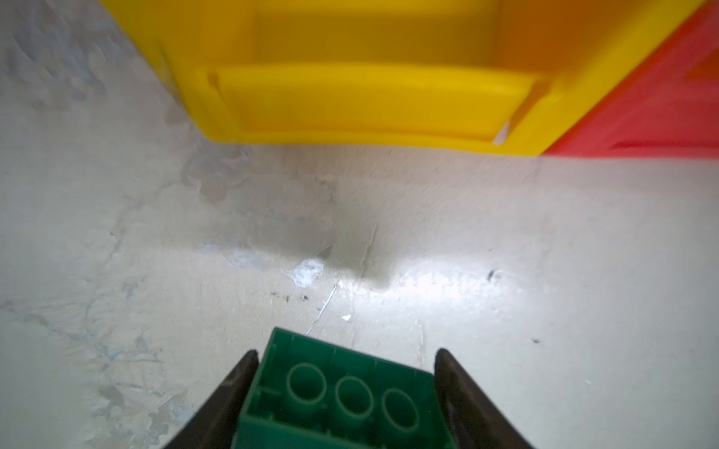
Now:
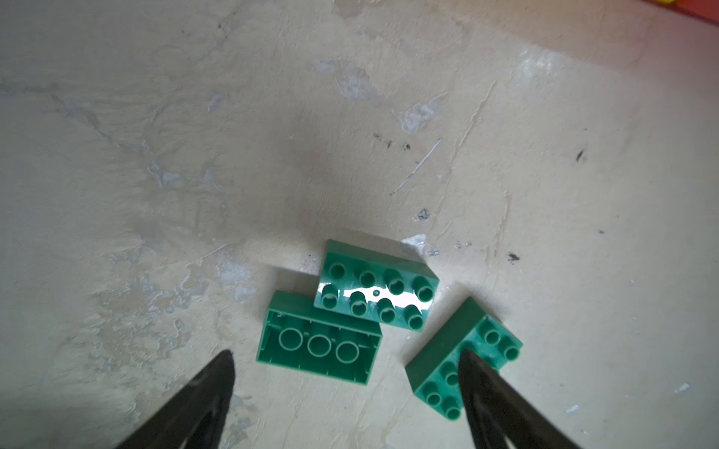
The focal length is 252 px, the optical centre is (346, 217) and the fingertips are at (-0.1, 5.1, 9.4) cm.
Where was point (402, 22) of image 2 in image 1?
[267, 194]
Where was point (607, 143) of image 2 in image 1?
[521, 259]
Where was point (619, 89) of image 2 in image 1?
[521, 205]
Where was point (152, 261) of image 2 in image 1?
[120, 414]
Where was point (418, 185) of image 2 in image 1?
[325, 328]
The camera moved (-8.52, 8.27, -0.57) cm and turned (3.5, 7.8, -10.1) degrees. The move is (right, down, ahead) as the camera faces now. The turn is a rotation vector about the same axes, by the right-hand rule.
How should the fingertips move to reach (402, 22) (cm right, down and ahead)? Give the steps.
Same point in image 1: (267, 194)
Lens distortion: small
Corrected for the turn = (267, 194) rotated by (-3.5, -7.8, 10.1) degrees = (232, 191)
Parallax in x = 232 − 402 = -170 px
Pixels from centre = 232 − 346 = -114 px
Depth = (focal length × move right − pixels from centre × move ahead) ÷ parallax = (252 × (-8.52) − (-114) × (-0.57)) ÷ (-170) = (-2147.04 − 64.98) ÷ (-170) = -2212.02 ÷ (-170) = 13.0 cm
Right of the camera ≈ 3.0 cm
Down from the camera ≈ -9.4 cm
Offset = (right, down, depth) − fingertips = (3.0, -9.4, 13.0) − (-0.1, 5.1, 9.4) = (3.1, -14.5, 3.6) cm
Between the fingers? no
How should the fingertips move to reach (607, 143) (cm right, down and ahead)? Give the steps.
Same point in image 1: (521, 259)
Lens distortion: small
Corrected for the turn = (521, 259) rotated by (-3.5, -7.8, 10.1) degrees = (466, 297)
Parallax in y = 297 − 143 = 154 px
Pixels from centre = 297 − 217 = 80 px
Depth = (focal length × move down − pixels from centre × move ahead) ÷ parallax = (252 × 8.27 − 80 × (-0.57)) ÷ 154 = (2084.04 − (-45.6)) ÷ 154 = 2129.64 ÷ 154 = 13.8 cm
Right of the camera ≈ 14.4 cm
Down from the camera ≈ -3.7 cm
Offset = (right, down, depth) − fingertips = (14.4, -3.7, 13.8) − (-0.1, 5.1, 9.4) = (14.5, -8.8, 4.4) cm
Between the fingers? no
